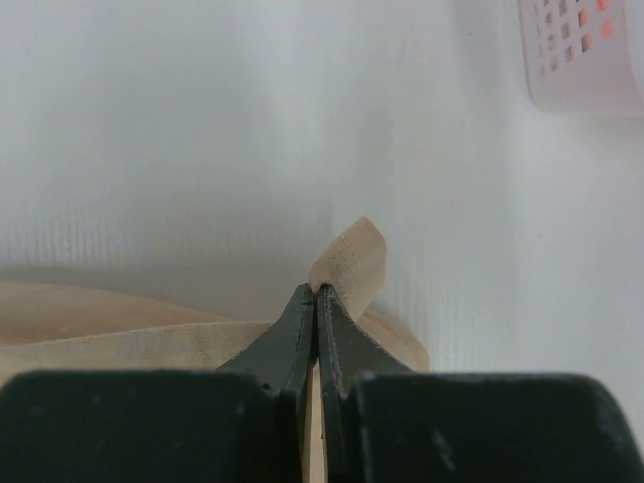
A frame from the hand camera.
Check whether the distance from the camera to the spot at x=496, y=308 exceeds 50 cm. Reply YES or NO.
NO
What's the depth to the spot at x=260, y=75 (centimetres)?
~21.8 cm
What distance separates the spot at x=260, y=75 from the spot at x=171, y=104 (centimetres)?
~4.6 cm
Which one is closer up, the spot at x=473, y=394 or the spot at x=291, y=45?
The spot at x=473, y=394
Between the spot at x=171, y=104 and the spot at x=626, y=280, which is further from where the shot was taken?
The spot at x=626, y=280
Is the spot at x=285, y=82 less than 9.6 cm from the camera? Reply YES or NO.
NO
